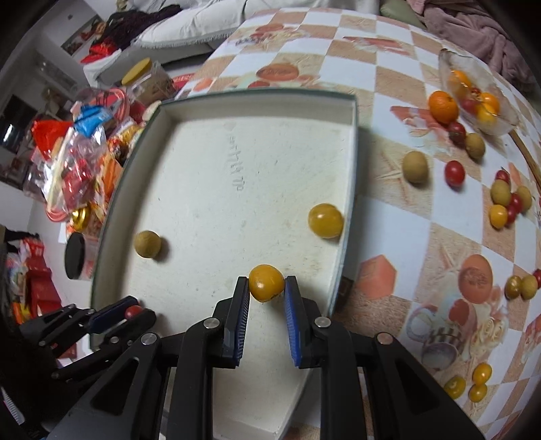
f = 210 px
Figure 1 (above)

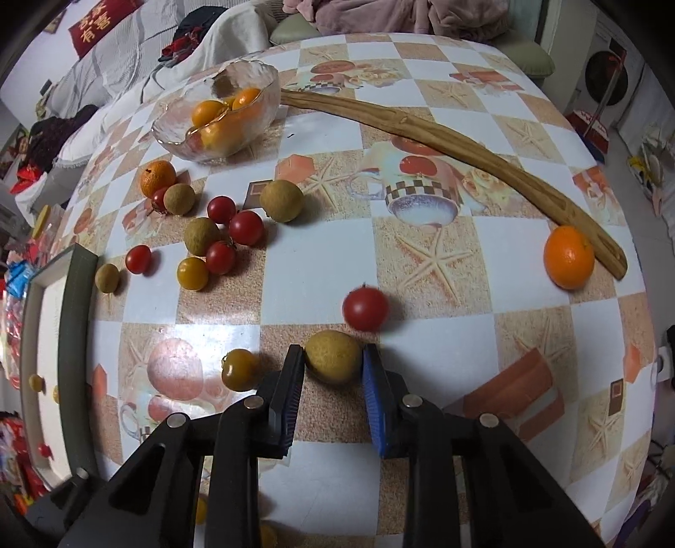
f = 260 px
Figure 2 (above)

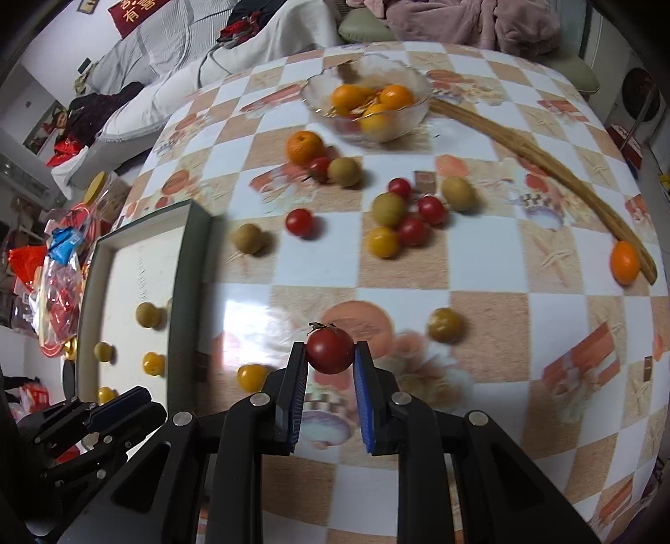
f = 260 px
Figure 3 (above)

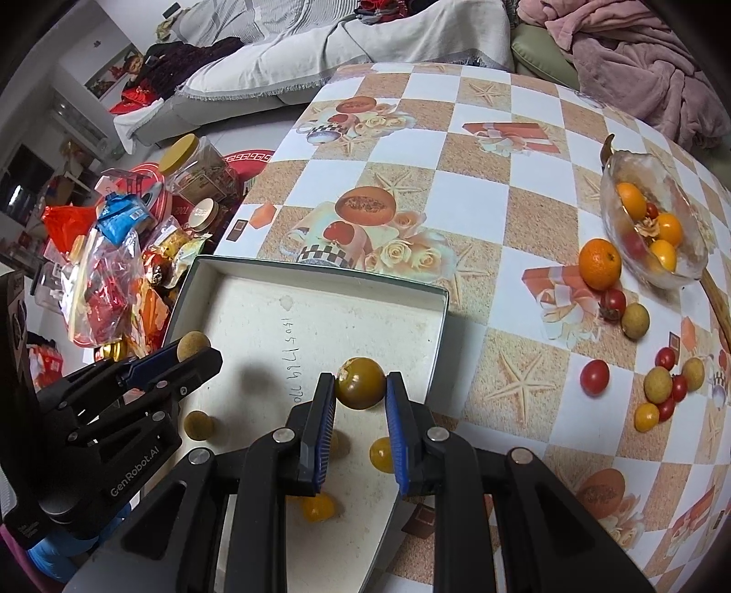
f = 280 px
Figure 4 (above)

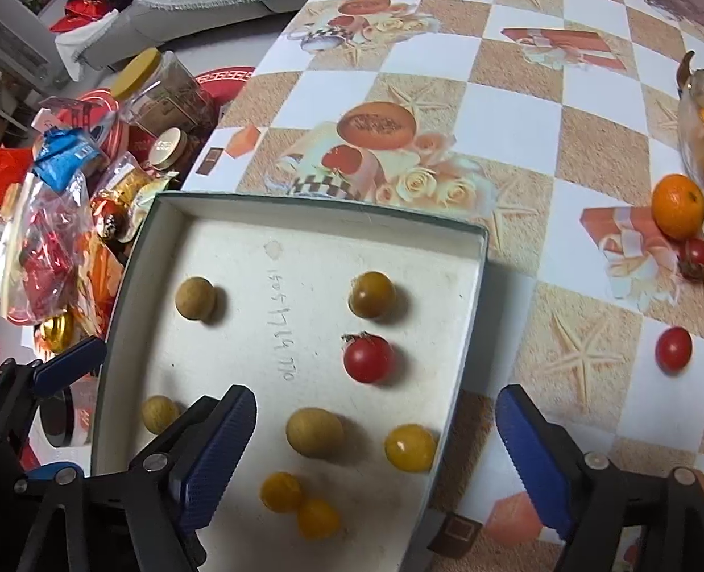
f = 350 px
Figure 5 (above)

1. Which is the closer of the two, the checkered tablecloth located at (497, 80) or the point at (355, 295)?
the point at (355, 295)
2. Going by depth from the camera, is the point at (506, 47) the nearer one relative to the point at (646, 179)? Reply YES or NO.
NO
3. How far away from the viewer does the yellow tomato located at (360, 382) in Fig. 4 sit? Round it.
4 inches
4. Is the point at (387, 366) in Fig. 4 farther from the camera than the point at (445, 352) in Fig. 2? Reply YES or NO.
YES
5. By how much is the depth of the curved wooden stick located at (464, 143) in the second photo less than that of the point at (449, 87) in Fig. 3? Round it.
3 inches
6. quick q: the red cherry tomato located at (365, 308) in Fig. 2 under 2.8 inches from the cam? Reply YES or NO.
NO
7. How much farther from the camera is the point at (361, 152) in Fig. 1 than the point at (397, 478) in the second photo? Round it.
2 inches
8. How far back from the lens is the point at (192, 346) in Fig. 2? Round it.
6 inches
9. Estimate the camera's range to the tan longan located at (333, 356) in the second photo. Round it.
4 inches
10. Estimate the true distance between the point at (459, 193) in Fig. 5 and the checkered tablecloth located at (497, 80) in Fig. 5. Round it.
4 inches
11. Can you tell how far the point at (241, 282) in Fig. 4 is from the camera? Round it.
9 inches
